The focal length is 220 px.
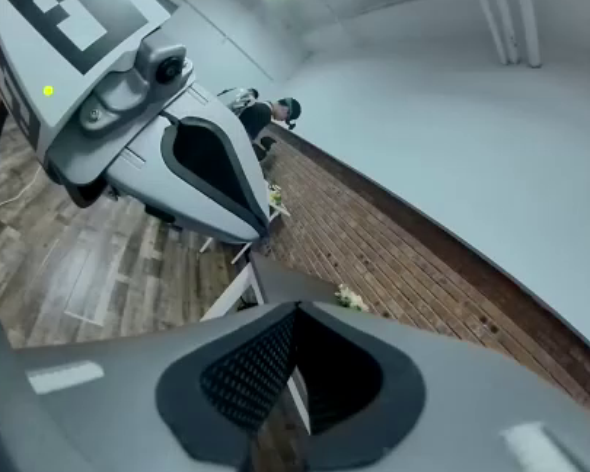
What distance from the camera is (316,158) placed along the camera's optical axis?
2.274 m

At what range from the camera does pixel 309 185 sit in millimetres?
2185

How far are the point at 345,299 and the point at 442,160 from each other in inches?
39.76

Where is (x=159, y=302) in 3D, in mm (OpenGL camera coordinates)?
(-825, -429, -1252)

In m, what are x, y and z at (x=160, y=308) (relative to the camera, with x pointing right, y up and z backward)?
(-0.803, -0.458, -1.231)

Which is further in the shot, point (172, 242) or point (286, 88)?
point (286, 88)

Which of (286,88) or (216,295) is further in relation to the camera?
(286,88)

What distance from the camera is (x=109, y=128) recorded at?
0.087 m

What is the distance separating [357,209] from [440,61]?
153.9 cm

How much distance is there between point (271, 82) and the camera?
3582 millimetres

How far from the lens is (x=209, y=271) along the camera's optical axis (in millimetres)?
1808

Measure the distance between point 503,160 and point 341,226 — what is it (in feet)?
3.861

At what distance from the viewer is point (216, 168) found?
5.78 inches

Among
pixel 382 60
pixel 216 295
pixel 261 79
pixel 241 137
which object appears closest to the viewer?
pixel 241 137

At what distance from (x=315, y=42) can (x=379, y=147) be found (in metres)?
3.188

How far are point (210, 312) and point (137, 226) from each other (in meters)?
1.039

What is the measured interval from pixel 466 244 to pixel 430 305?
0.378 m

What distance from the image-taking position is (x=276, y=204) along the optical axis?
1.959 m

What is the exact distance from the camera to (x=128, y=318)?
102.6 cm

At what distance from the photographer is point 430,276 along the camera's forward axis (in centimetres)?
113.2

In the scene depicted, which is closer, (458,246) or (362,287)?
(458,246)

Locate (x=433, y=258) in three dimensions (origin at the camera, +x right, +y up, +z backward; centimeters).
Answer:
(78.6, -15.1, -115.1)

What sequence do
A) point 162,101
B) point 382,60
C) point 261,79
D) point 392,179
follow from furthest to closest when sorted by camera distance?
point 261,79 → point 382,60 → point 392,179 → point 162,101
